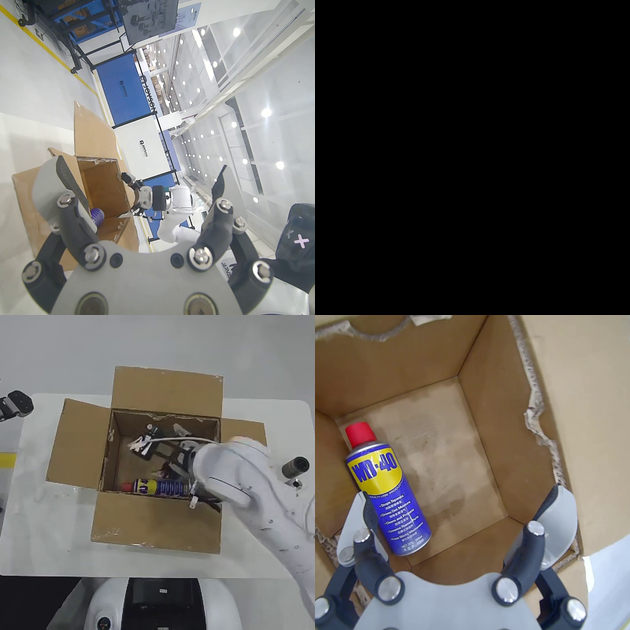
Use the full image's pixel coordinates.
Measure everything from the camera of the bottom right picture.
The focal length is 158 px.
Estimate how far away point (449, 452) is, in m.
0.288
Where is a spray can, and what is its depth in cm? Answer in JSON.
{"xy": [388, 492], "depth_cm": 20.7}
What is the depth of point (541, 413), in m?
0.157
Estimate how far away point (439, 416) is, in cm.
27.7
